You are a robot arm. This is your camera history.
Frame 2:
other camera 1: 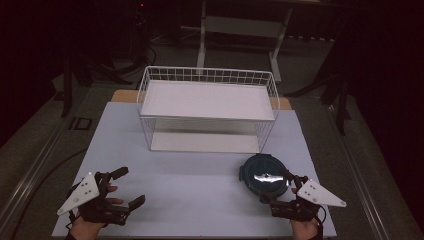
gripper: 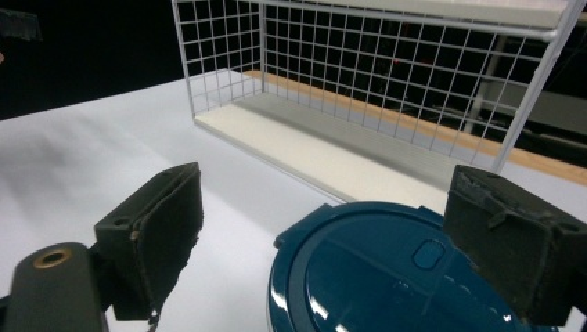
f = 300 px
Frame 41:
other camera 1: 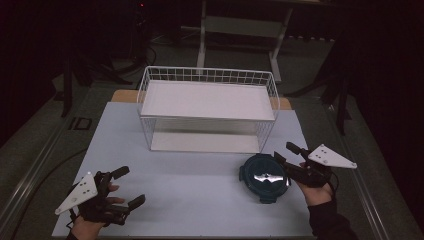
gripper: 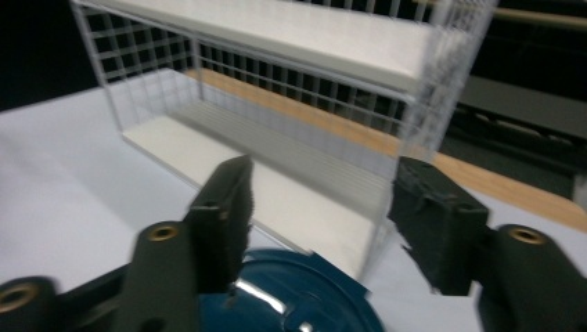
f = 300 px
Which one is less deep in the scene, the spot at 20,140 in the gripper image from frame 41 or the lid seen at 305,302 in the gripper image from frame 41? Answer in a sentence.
Comparing the spot at 20,140 in the gripper image from frame 41 and the lid seen at 305,302 in the gripper image from frame 41, the smaller distance from the camera belongs to the lid seen at 305,302 in the gripper image from frame 41.
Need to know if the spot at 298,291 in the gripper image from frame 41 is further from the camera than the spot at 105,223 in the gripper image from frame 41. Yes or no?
No
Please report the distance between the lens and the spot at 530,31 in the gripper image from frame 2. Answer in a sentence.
Measured from the camera, the spot at 530,31 in the gripper image from frame 2 is 17.2 cm away.
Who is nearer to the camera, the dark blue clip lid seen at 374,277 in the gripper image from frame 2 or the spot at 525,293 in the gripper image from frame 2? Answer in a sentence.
The nearer to the camera, of the dark blue clip lid seen at 374,277 in the gripper image from frame 2 and the spot at 525,293 in the gripper image from frame 2, is the spot at 525,293 in the gripper image from frame 2.
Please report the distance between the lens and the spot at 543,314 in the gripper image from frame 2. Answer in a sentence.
The spot at 543,314 in the gripper image from frame 2 lies at roughly 6.4 cm from the camera.
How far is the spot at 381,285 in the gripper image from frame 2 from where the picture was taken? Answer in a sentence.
The photo places the spot at 381,285 in the gripper image from frame 2 at a depth of 16.6 cm.
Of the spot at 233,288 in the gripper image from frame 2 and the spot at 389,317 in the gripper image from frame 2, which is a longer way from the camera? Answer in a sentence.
Of the two, the spot at 233,288 in the gripper image from frame 2 and the spot at 389,317 in the gripper image from frame 2, the farther is the spot at 233,288 in the gripper image from frame 2.
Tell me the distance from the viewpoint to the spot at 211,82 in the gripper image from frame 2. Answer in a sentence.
Relative to the camera, the spot at 211,82 in the gripper image from frame 2 sits at a depth of 64.2 cm.
